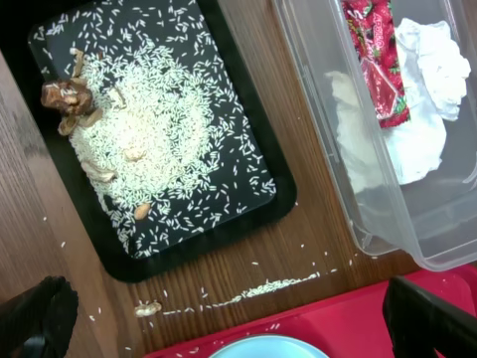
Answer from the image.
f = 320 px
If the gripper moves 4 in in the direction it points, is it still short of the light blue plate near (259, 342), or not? yes
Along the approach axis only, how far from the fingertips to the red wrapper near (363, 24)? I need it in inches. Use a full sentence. The remaining forward travel before the fingers are even with the red wrapper near (363, 24) is 11.0 in.
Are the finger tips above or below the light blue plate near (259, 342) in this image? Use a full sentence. The finger tips appear above the light blue plate near (259, 342) in the image.
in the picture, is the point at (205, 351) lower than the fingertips Yes.
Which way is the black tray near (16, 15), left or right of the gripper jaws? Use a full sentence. From the hand's current position, the black tray near (16, 15) is to the left.
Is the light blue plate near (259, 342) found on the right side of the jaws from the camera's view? yes
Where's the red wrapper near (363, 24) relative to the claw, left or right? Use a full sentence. The side of the gripper that the red wrapper near (363, 24) is on is the right.
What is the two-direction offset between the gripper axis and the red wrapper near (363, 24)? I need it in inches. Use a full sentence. Aligning the claw with the red wrapper near (363, 24) in gripper coordinates takes 5.2 in to the right and 2.8 in up.
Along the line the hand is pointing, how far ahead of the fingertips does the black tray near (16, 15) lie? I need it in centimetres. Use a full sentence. The forward offset of the black tray near (16, 15) from the gripper's fingertips along the tool axis is 26.6 cm.
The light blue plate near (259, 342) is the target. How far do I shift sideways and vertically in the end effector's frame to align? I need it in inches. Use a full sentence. To center the light blue plate near (259, 342) on the tool axis, the gripper moves 1.2 in to the right and 9.0 in down.
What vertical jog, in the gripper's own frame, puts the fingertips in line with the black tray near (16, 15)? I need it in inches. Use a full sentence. The up/down offset of the black tray near (16, 15) from the tool axis, in the gripper's own frame, is 3.1 in up.
